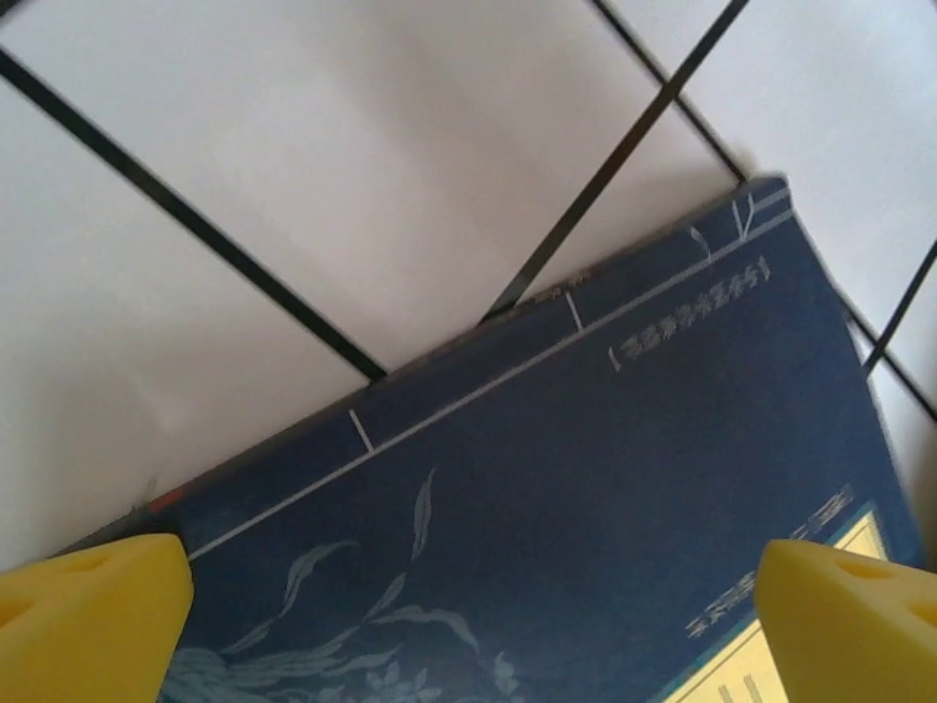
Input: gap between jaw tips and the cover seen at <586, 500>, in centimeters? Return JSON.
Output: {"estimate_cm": 3.4}
